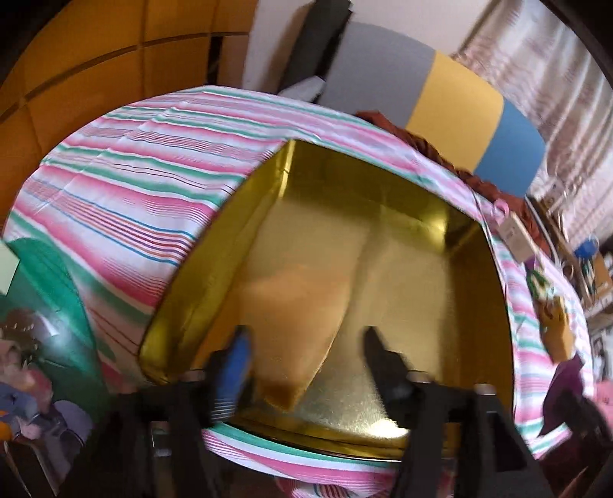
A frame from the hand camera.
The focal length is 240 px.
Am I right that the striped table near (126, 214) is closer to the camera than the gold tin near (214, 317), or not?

No.

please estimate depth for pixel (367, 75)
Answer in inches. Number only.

27

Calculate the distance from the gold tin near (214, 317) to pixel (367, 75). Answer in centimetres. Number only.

100

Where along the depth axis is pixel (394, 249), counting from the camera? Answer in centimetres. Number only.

25

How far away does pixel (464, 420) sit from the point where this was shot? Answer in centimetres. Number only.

6

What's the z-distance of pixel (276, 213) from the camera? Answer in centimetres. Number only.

24

